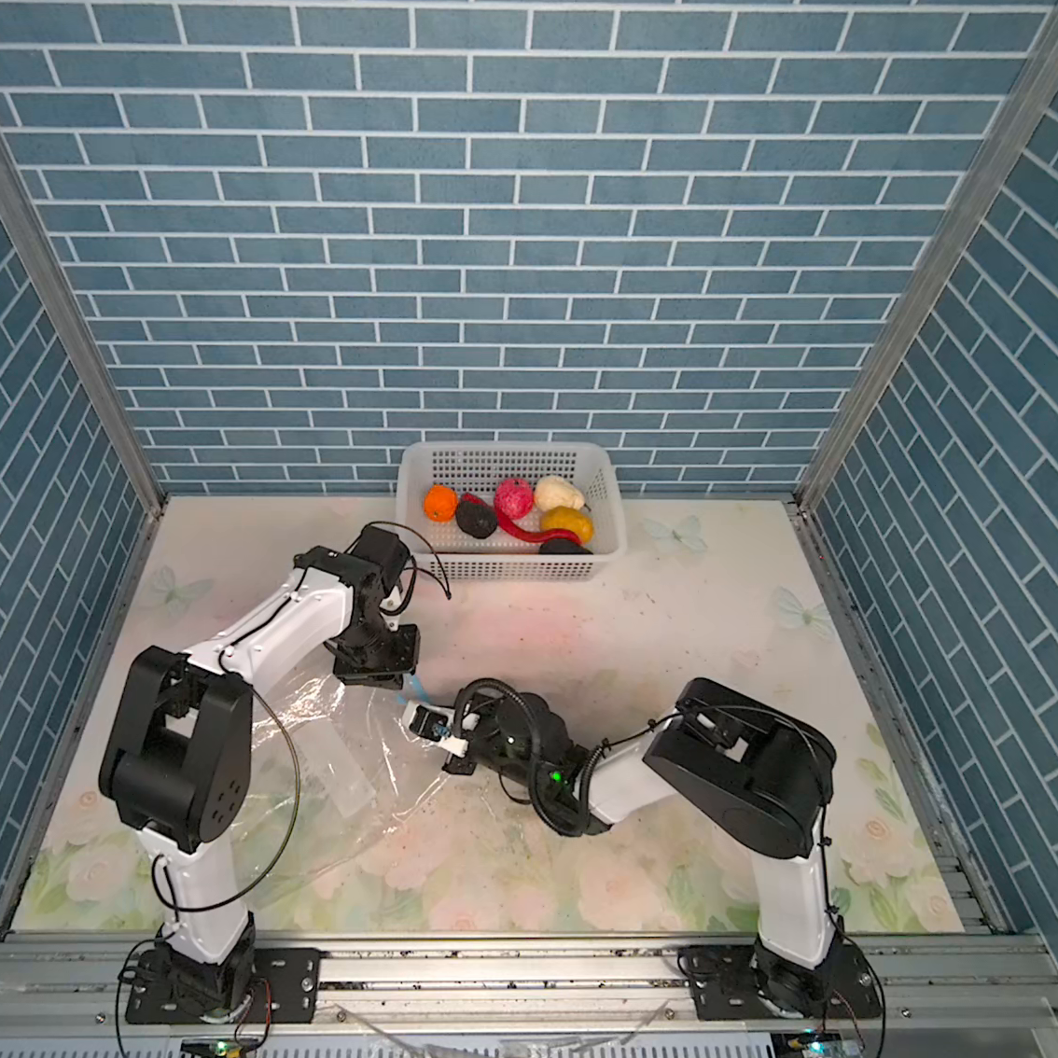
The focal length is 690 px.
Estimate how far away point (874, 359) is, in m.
1.05
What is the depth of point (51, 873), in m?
0.83
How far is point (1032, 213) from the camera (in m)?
0.80
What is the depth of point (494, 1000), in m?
0.75
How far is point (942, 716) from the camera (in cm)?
93.8
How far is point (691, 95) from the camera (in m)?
0.78
